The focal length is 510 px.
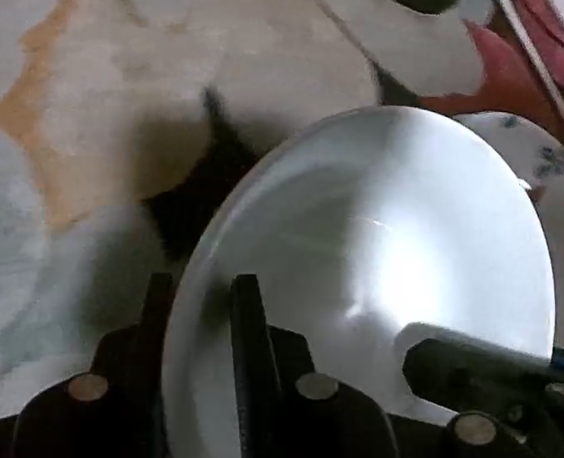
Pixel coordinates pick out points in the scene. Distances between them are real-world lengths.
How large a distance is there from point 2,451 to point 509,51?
0.429 m

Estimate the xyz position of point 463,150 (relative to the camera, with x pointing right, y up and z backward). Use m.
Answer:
(0.047, 0.019, -0.126)

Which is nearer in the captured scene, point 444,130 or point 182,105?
point 444,130

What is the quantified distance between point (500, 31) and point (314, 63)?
7.70 inches

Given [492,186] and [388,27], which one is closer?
[492,186]

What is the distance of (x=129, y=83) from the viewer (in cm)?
25.2

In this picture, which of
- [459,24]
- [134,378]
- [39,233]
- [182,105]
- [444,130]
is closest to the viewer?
[134,378]

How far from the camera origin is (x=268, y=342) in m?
0.097

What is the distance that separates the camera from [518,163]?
0.998 feet

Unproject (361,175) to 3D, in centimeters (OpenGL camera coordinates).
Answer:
(2.1, 1.4, -13.6)

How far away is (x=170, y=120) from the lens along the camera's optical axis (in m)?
0.258

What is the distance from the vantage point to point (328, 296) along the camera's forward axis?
14.9 cm

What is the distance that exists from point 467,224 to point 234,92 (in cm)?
17.5

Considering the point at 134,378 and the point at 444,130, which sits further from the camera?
the point at 444,130

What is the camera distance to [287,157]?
11.8cm

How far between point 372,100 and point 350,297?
19.3cm

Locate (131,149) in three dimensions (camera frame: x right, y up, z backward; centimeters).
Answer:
(-7.5, 4.0, -24.8)

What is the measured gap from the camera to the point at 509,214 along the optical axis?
5.12 inches

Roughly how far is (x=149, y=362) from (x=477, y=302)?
0.321ft

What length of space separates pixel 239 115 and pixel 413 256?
15.6cm

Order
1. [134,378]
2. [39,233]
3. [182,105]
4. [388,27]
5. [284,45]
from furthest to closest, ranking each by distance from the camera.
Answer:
[388,27] > [284,45] > [182,105] > [39,233] > [134,378]

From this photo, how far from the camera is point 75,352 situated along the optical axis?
223mm

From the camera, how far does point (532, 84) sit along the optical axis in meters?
0.384
